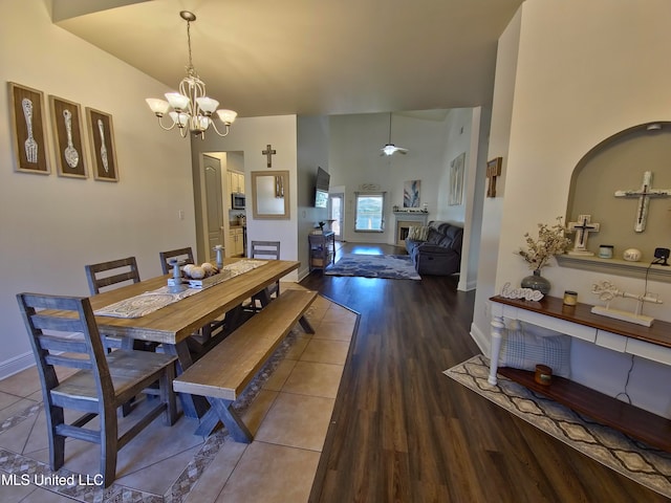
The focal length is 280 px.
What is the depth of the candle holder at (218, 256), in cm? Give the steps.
Edge pixels: (218, 244), (221, 269)
Physical span ≈ 21.7 cm
Span in pixels = √((221 - 218)² + (269 - 244)²) = 25 px
Depth = focal length · physical span / span in pixels = 280 · 21.7 / 25 = 243.0 cm
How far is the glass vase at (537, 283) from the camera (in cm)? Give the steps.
Edge pixels: (528, 275), (544, 295)
Physical span ≈ 17.9 cm
Span in pixels = √((544 - 528)² + (295 - 275)²) = 26 px
Depth = focal length · physical span / span in pixels = 280 · 17.9 / 26 = 192.8 cm
